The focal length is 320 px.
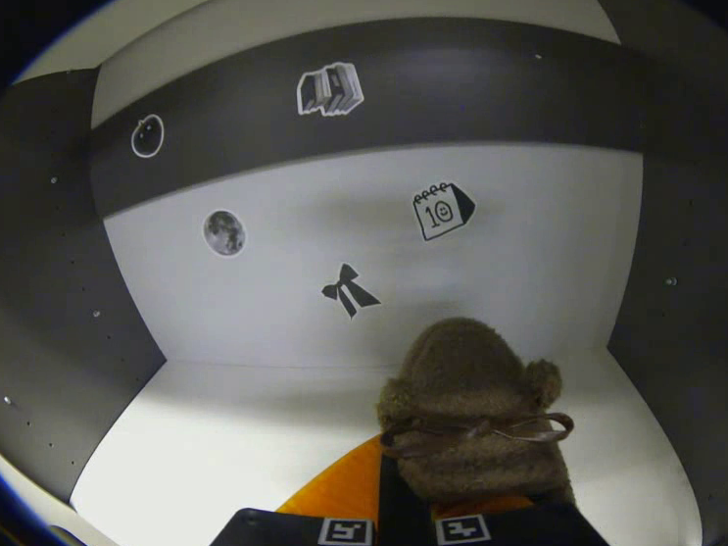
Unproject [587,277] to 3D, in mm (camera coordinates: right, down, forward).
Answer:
(186, 2, 215)

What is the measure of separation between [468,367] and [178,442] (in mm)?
262

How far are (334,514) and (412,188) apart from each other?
0.211m

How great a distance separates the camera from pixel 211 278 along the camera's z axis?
0.267 metres

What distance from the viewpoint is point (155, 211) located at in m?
0.243

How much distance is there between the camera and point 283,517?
0.056 m

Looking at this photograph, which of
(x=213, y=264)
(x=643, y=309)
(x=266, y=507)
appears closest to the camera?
(x=266, y=507)

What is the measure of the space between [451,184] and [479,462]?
19.0cm

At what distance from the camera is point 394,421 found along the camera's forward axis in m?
0.111

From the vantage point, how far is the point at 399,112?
0.189 meters

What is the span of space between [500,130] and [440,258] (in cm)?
11.7

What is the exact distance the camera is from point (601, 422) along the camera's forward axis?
0.534 ft

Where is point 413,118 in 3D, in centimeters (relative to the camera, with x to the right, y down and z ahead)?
(3.1, -12.1, 18.9)

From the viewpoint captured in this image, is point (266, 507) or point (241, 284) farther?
point (241, 284)

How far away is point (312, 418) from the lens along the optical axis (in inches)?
9.21

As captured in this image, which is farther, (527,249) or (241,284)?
(241,284)

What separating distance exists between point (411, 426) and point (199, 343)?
0.933ft

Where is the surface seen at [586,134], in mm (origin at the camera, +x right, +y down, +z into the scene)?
(158, -121, 168)

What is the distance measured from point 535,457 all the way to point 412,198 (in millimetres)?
191

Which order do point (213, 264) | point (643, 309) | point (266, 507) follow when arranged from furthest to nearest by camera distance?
point (213, 264), point (643, 309), point (266, 507)

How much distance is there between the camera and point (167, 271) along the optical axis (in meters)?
0.270

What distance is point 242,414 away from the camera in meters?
0.244

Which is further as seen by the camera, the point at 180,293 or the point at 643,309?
the point at 180,293
